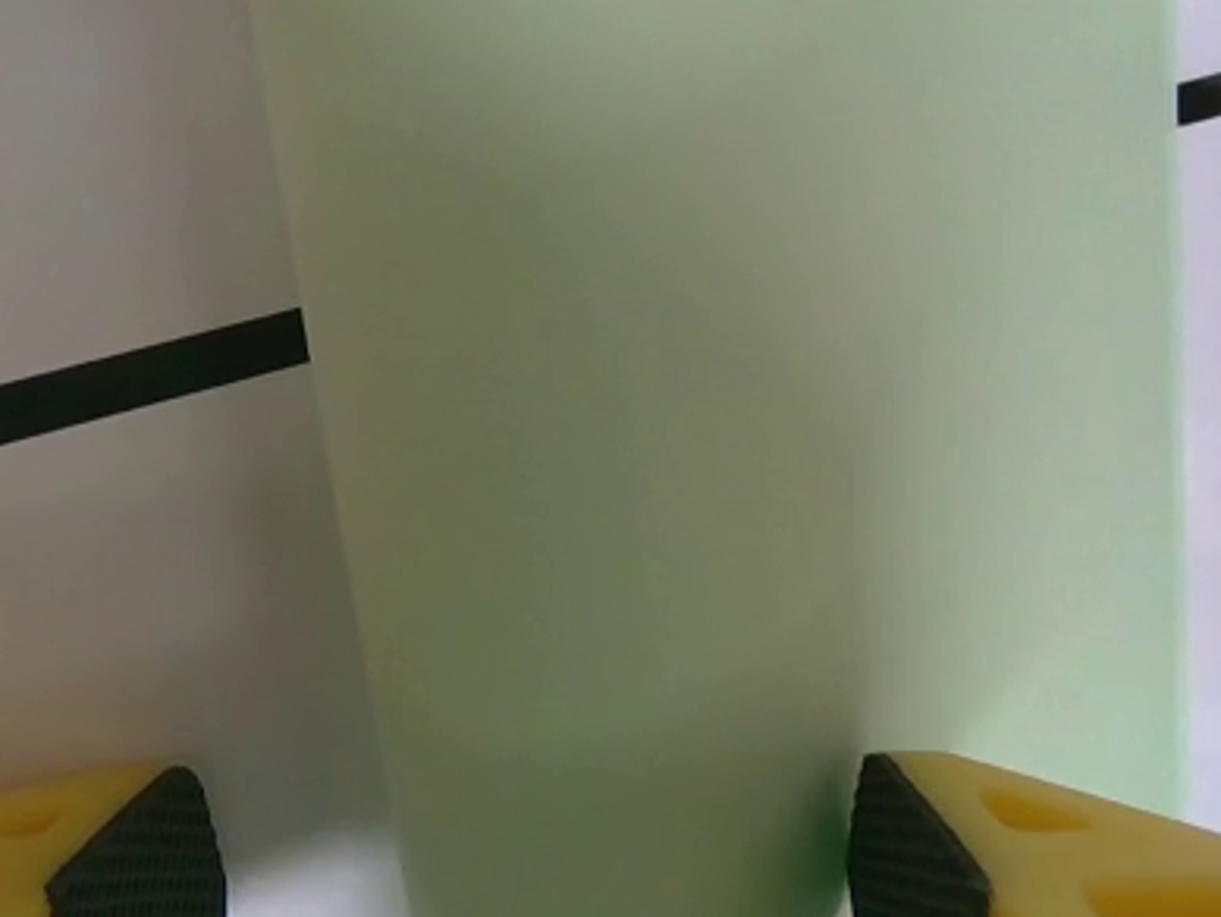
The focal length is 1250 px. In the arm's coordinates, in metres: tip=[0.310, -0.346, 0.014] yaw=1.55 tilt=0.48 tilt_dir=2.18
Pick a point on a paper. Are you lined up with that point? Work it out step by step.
Paper: at (729, 224)
Spot straight below the gripper: (502, 785)
Error right in the picture ≈ 0.018 m
Error up in the picture ≈ 0.042 m
Picture right, in the arm's axes = (cos(yaw), sin(yaw)) = (cos(1.55), sin(1.55)) = (0.021, 1.000)
Picture up, in the arm's axes = (-sin(yaw), cos(yaw)) = (-1.000, 0.021)
Move = error right × picture right + error up × picture up = 0.018 × (0.021, 1.000) + 0.042 × (-1.000, 0.021) = (-0.042, 0.019) m
Target = tip + move = (0.310, -0.346) + (-0.042, 0.019) = (0.268, -0.327) m
Distance to move = √((-0.042)² + 0.019²) = 0.046 m
Lined up (within 0.02 m)? 0.046 ≥ 0.02, so no
